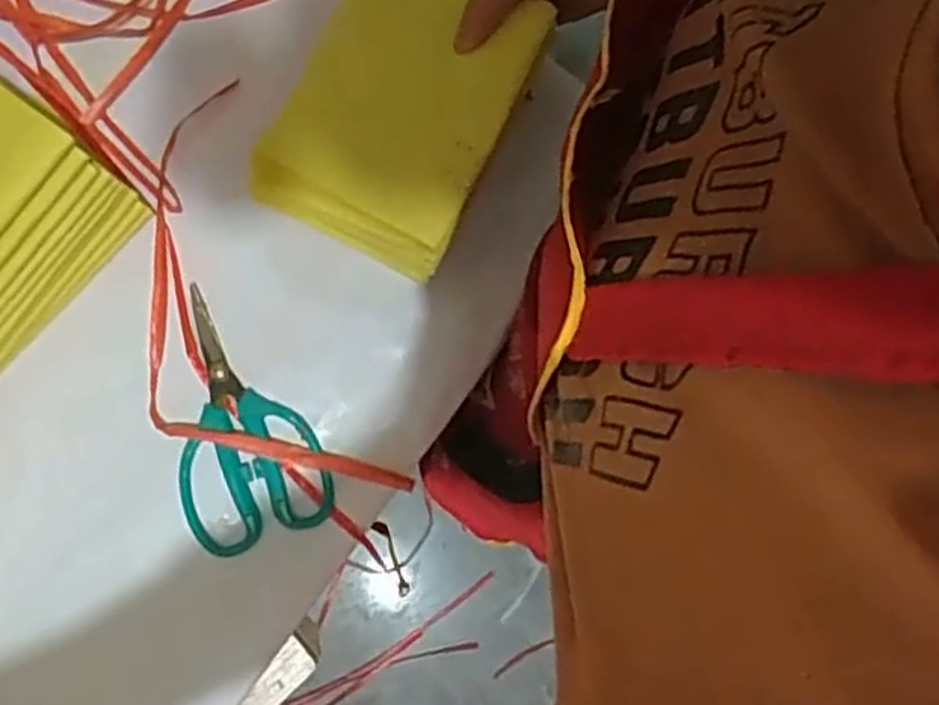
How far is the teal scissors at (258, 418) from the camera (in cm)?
52.3
